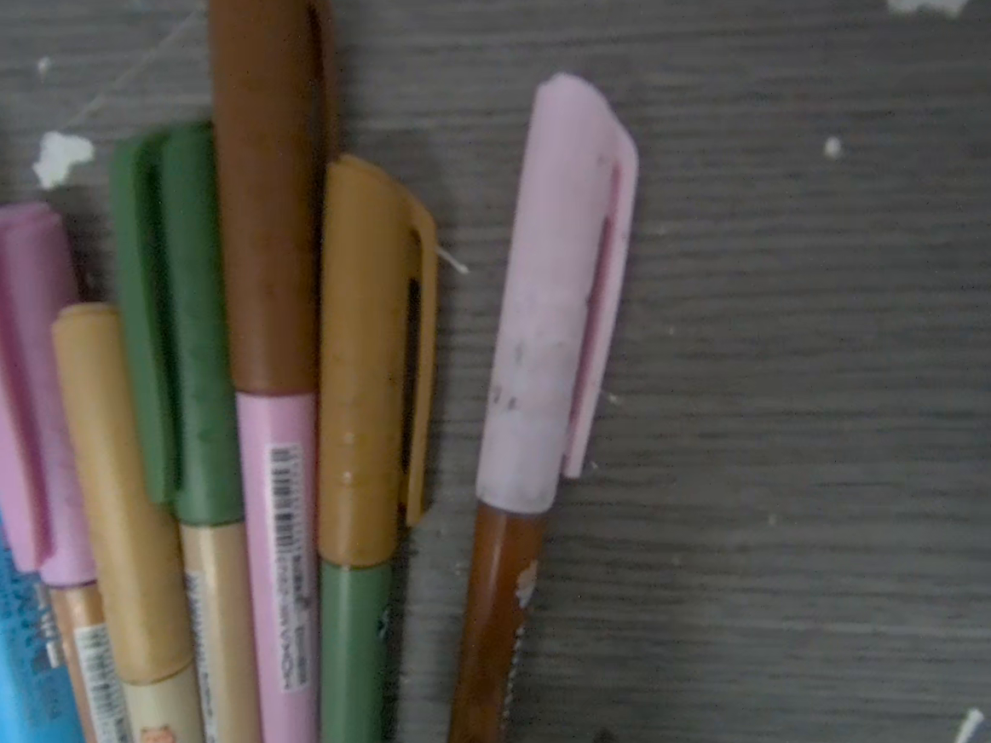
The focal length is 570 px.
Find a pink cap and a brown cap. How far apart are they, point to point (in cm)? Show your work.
Pink cap: pixel (11, 279), depth ≈ 9.0 cm
Brown cap: pixel (130, 527), depth ≈ 9.5 cm
Difference across the image ≈ 4.0 cm
Depth difference = 9.5 - 9.0 = 0.5 cm
Distance = √(difference across the image² + depth difference²) = √(4.0² + 0.5²) = 4.0 cm
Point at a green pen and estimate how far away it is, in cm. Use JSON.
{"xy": [164, 197], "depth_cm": 8.4}
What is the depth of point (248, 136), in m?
0.081
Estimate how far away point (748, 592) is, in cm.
10.3
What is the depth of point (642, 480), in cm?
10.0
